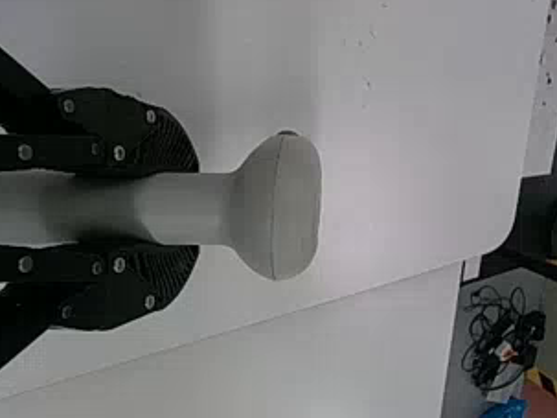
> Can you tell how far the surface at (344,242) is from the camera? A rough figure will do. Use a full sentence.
The surface at (344,242) sits 33 centimeters from the camera.
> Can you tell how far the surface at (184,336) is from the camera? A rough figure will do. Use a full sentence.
The surface at (184,336) sits 30 centimeters from the camera.
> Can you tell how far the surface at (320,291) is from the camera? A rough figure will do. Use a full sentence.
The surface at (320,291) sits 34 centimeters from the camera.
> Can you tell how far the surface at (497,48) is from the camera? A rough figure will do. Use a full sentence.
The surface at (497,48) sits 35 centimeters from the camera.
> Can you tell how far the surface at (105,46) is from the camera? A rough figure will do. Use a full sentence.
The surface at (105,46) sits 23 centimeters from the camera.
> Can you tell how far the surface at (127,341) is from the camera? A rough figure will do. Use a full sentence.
The surface at (127,341) sits 28 centimeters from the camera.
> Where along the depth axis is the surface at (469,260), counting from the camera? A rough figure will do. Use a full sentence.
From the lens, the surface at (469,260) is about 162 centimeters away.
